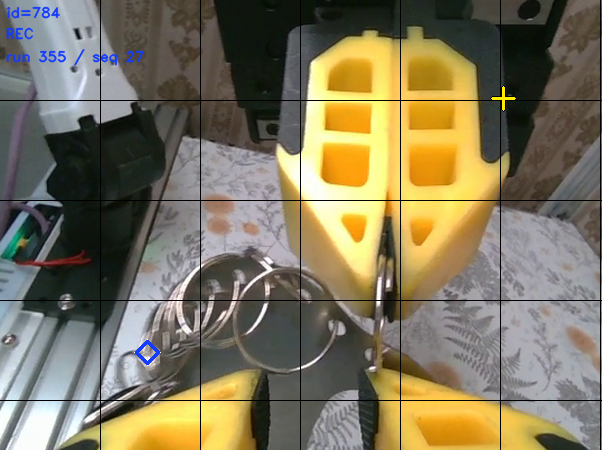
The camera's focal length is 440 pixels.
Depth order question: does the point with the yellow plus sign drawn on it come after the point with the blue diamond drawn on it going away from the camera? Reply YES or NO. NO
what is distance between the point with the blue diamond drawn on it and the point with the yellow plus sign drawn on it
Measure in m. Just about 0.354 m.
